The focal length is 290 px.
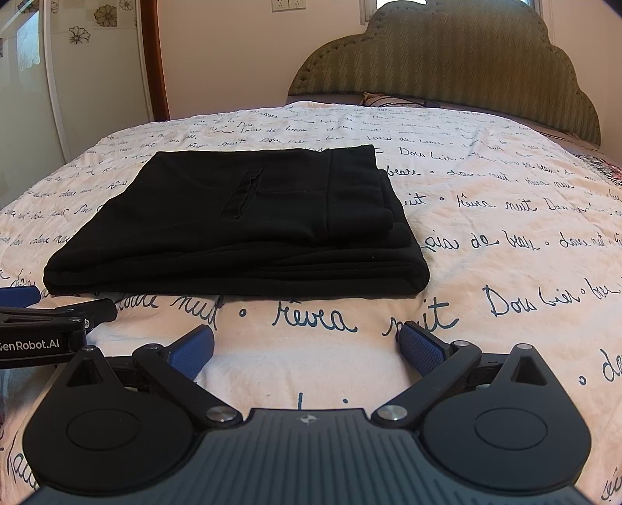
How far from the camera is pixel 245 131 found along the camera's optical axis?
0.496m

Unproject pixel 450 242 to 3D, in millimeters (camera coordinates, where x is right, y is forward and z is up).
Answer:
(105, 201, 15)

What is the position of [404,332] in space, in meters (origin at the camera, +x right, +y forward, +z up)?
(0.046, 0.135, -0.034)

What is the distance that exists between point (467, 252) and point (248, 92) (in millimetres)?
1613

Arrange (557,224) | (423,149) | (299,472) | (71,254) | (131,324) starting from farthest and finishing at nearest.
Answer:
(423,149)
(557,224)
(71,254)
(131,324)
(299,472)

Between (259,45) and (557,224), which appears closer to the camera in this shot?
(557,224)

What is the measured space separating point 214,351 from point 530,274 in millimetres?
218

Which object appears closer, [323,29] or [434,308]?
[434,308]

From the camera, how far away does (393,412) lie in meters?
0.057

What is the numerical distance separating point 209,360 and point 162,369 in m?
0.064

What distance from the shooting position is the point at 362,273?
0.164m

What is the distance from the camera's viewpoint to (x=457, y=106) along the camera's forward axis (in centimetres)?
129.1

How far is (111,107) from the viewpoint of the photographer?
102.7 centimetres

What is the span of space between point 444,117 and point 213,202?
665 mm

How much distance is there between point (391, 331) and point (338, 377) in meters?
0.040

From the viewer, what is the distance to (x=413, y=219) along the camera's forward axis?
22.5cm

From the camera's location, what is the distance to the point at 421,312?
15.7 cm

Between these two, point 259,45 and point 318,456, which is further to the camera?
point 259,45

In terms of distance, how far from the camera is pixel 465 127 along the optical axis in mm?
534

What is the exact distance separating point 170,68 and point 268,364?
1893 mm

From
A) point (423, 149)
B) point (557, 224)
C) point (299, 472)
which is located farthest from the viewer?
point (423, 149)

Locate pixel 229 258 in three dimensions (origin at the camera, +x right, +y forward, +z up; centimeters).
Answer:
(-4.7, 16.3, 0.2)

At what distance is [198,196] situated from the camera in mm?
227
